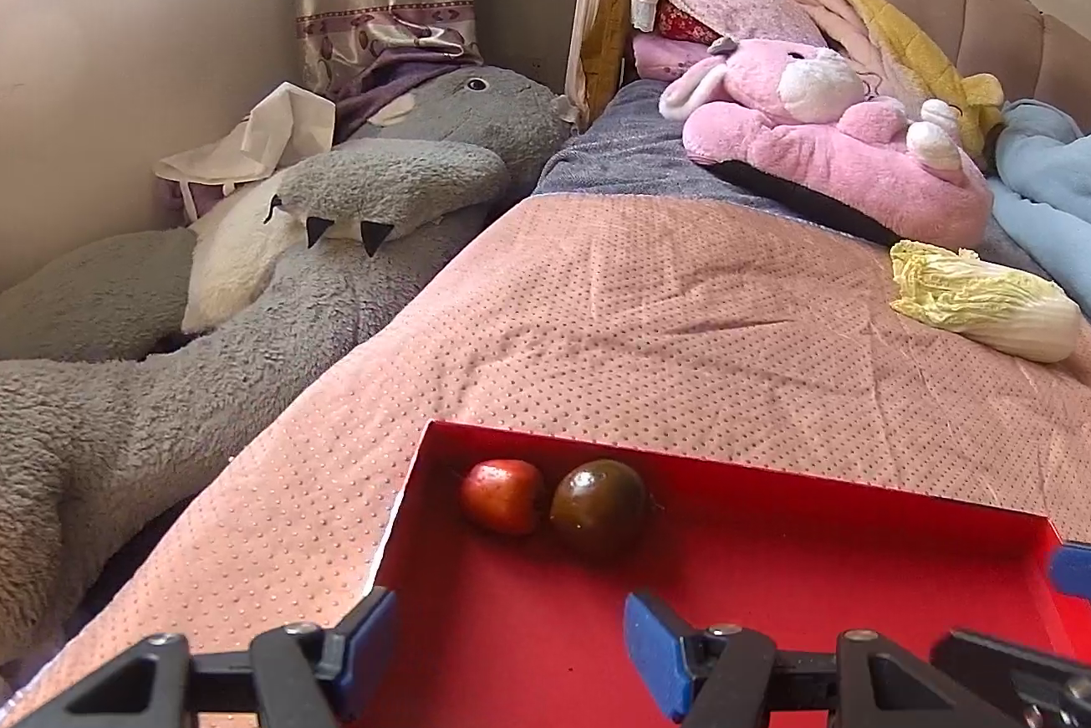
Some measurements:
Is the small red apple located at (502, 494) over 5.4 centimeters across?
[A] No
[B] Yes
[A]
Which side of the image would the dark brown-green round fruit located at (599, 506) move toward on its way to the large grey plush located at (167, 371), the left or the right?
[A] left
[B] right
[A]
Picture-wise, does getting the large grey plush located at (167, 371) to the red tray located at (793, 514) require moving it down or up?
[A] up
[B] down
[B]
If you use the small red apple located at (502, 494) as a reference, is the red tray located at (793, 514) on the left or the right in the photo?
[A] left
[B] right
[B]
